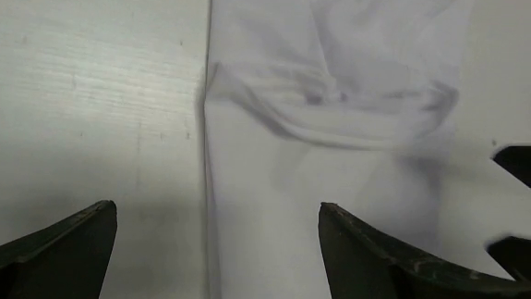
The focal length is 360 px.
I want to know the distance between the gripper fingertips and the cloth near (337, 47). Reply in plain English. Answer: Distance is 7.5 in.
